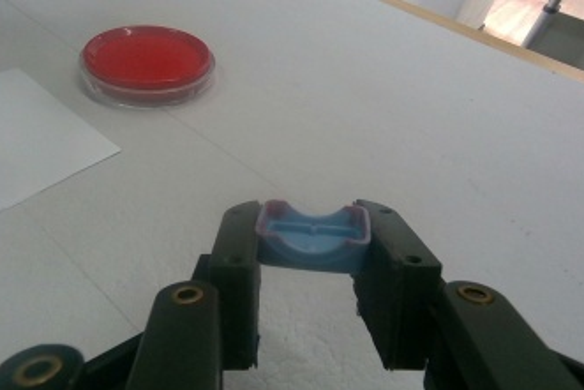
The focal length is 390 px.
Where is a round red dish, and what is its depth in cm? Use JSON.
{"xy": [147, 64], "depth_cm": 22.9}
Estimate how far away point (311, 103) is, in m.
0.248
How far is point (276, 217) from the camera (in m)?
0.082
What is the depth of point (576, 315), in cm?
16.3
